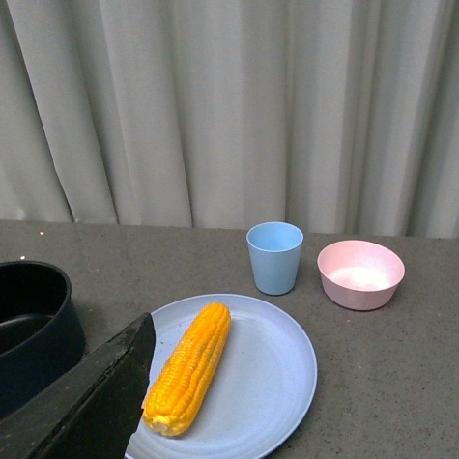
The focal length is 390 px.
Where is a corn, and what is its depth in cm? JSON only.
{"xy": [175, 396], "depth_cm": 34.6}
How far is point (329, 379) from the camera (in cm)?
42.3
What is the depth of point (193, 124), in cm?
62.7
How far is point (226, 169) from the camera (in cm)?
65.3
